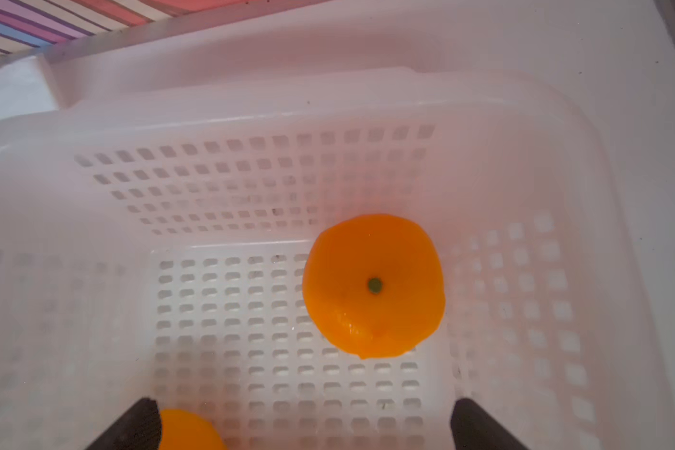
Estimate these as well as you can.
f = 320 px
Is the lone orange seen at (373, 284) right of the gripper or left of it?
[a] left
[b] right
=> [b] right
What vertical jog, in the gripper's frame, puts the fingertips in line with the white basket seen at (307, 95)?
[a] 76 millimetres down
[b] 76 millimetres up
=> [b] 76 millimetres up
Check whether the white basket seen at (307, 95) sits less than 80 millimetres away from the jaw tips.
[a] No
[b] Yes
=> [a] No
